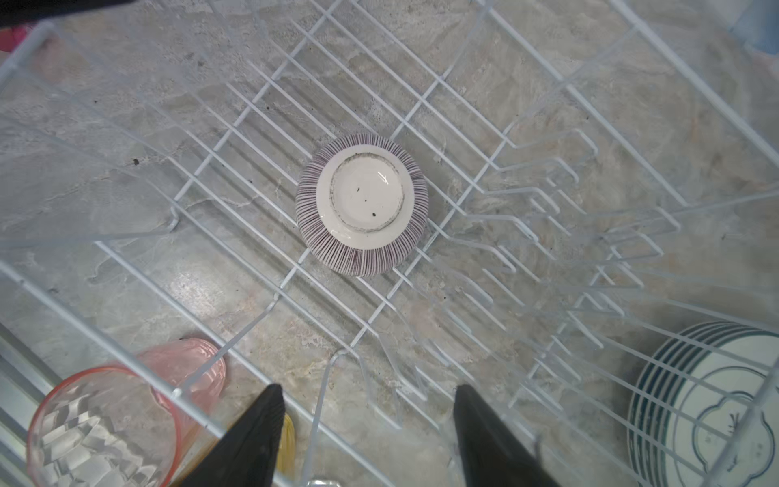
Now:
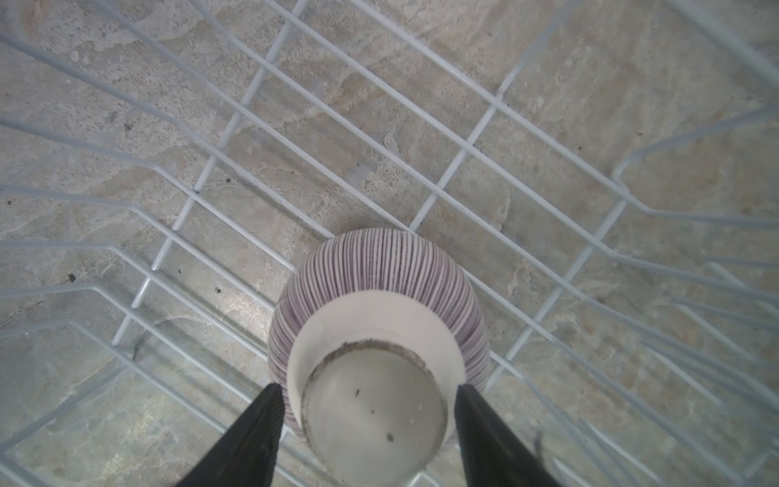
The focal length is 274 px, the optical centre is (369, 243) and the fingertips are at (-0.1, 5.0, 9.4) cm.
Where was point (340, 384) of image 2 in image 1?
[350, 180]
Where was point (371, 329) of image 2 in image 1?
[368, 150]
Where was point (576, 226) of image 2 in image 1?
[484, 156]
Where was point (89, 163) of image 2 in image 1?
[166, 83]
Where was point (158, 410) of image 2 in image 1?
[188, 269]
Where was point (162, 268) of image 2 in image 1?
[211, 162]
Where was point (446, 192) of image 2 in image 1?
[409, 123]
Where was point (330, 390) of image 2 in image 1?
[346, 181]
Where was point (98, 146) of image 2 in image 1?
[175, 73]
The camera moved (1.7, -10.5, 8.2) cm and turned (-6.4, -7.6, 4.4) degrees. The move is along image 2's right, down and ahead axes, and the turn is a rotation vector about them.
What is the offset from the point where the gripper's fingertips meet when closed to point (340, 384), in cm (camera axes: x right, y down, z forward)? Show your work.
In image 1: (350, 180)
Lens distortion: small
Without the rotation = (350, 180) rotated by (6.4, 7.6, -4.4) degrees = (380, 147)
Disparity in y = 147 − 384 = -237 px
Pixels from centre = 147 − 243 = -96 px
Depth = (focal length × move down − pixels from centre × move ahead) ÷ disparity = (274 × (-10.5) − (-96) × 8.2) ÷ (-237) = (-2877 − (-787.2)) ÷ (-237) = -2089.8 ÷ (-237) = 8.8 cm
Right of the camera ≈ -0.9 cm
Down from the camera ≈ 4.3 cm
From the fingertips = (right, down, depth) − fingertips = (-0.9, 4.3, 8.8) − (-0.1, 5.0, 9.4) = (-0.8, -0.7, -0.6) cm
Would closing now pinch that exact spot? yes
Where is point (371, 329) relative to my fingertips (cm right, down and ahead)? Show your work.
In image 1: (368, 150)
Lens distortion: small
Without the rotation = (368, 150) rotated by (6.4, 7.6, -4.4) degrees = (397, 113)
Disparity in y = 113 − 329 = -216 px
Pixels from centre = 113 − 243 = -130 px
Depth = (focal length × move down − pixels from centre × move ahead) ÷ disparity = (274 × (-10.5) − (-130) × 8.2) ÷ (-216) = (-2877 − (-1066)) ÷ (-216) = -1811 ÷ (-216) = 8.4 cm
Right of the camera = (x − centre x) × depth ÷ focal length = (371 − 369) × 8.4 ÷ 274 = 0.1 cm
Down from the camera = (y − centre y) × depth ÷ focal length = (329 − 243) × 8.4 ÷ 274 = 2.6 cm
From the fingertips = (right, down, depth) − fingertips = (0.1, 2.6, 8.4) − (-0.1, 5.0, 9.4) = (0.2, -2.4, -1.0) cm
Would closing now pinch that exact spot? no
